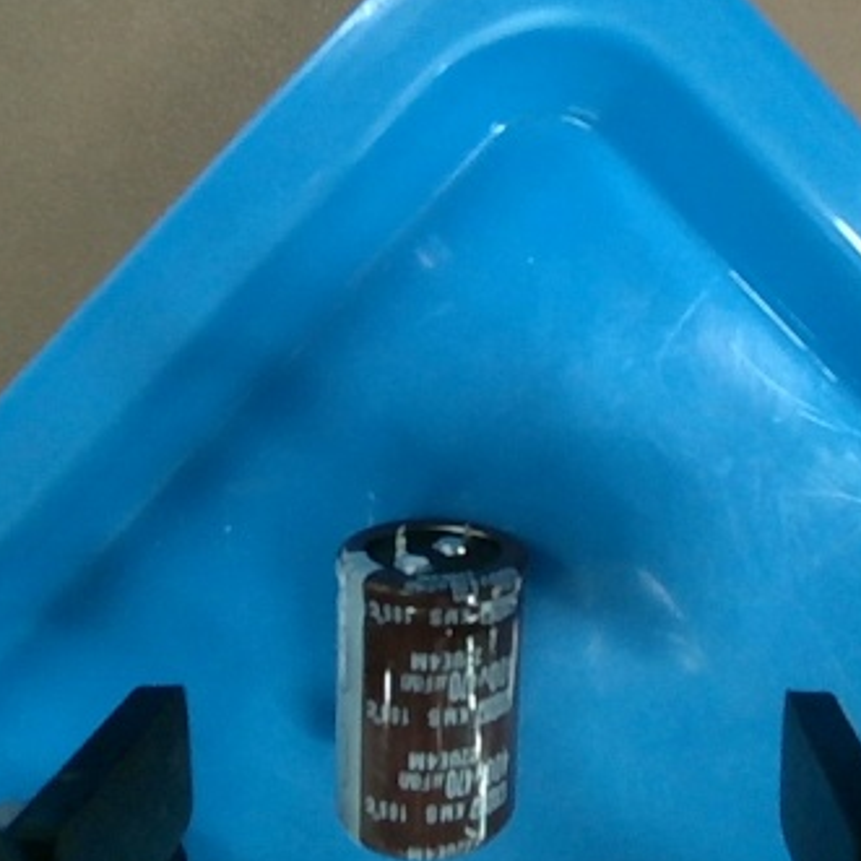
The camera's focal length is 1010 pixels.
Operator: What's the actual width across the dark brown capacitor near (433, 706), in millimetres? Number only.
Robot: 27
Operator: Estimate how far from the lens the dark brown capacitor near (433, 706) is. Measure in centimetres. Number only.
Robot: 15.0
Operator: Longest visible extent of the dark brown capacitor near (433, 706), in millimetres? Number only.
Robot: 52
